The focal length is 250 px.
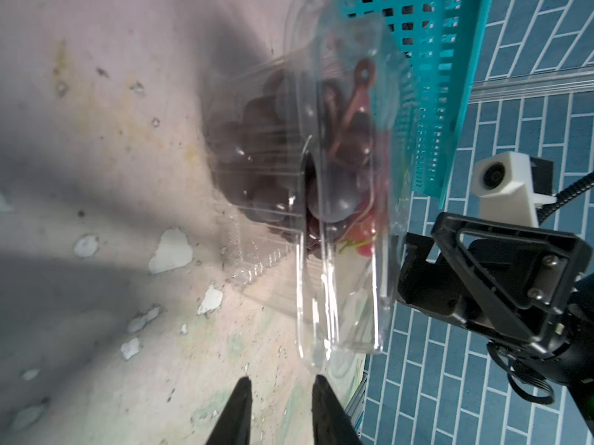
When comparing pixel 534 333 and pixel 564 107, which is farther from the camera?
pixel 564 107

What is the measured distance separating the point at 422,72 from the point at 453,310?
0.181 meters

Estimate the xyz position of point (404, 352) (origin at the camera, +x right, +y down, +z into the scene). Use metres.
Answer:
(0.279, 0.320, 0.649)

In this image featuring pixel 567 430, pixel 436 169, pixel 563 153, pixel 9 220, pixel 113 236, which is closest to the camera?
pixel 9 220

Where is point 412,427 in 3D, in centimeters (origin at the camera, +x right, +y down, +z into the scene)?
(28.7, 47.8, 60.7)

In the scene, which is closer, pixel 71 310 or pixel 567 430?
pixel 71 310

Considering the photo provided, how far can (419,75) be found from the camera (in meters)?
0.223

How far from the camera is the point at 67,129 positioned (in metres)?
0.069

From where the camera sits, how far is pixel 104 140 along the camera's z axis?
77mm

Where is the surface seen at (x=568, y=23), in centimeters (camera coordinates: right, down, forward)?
(49.7, -34.2, 51.5)

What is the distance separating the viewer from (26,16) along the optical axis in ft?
0.199

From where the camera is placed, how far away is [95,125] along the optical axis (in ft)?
0.245

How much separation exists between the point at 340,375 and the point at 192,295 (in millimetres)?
345

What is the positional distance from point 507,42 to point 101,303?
80.0 cm

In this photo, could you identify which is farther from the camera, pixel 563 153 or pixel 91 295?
pixel 563 153

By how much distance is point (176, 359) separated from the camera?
109 millimetres

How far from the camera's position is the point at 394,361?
65.3 centimetres

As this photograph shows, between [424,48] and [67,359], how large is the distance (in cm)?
26.8

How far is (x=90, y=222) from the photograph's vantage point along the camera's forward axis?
0.246ft

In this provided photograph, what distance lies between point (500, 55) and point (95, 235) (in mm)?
814

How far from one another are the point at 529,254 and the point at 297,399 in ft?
0.743

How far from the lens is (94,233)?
0.250 feet

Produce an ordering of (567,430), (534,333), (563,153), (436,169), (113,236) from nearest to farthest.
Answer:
(113,236)
(534,333)
(436,169)
(567,430)
(563,153)
